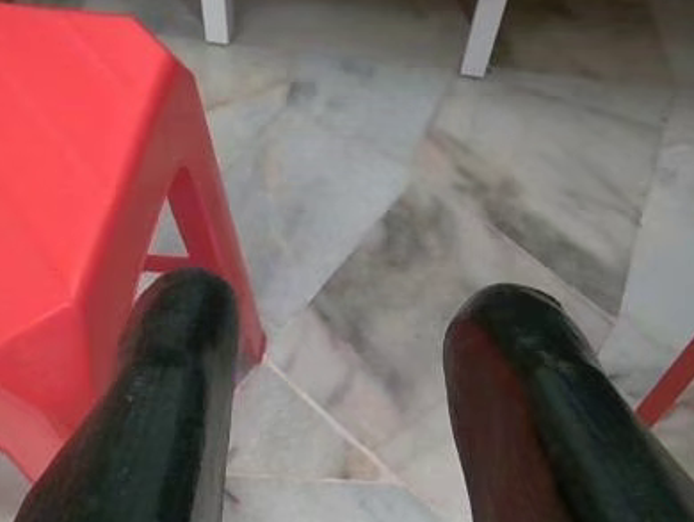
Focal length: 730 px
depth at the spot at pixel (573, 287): 35 inches.
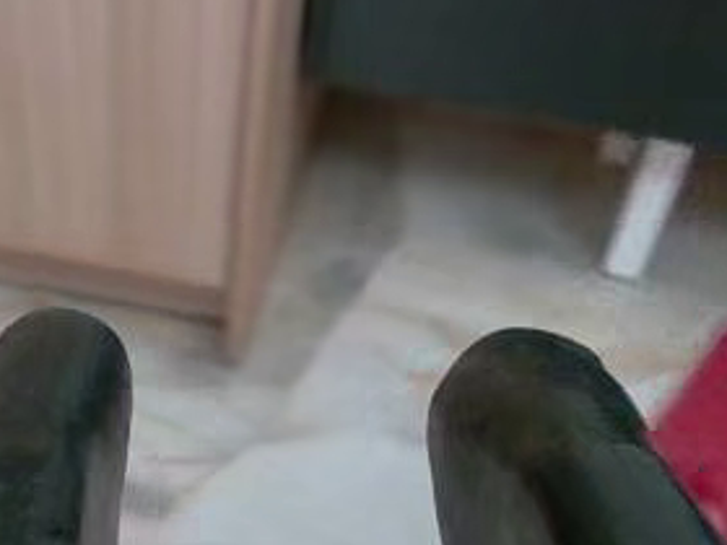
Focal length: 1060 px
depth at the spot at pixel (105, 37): 31 inches.
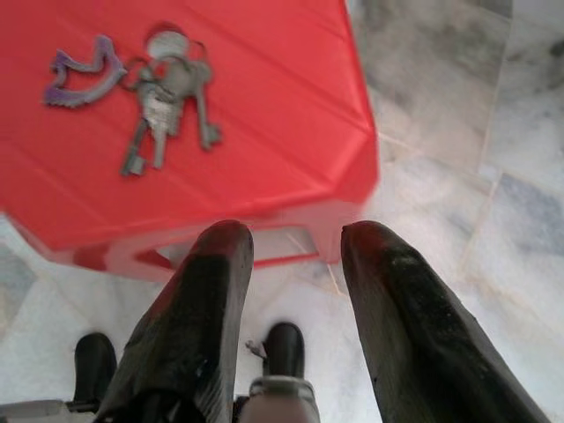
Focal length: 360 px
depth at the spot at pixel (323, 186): 9 inches.
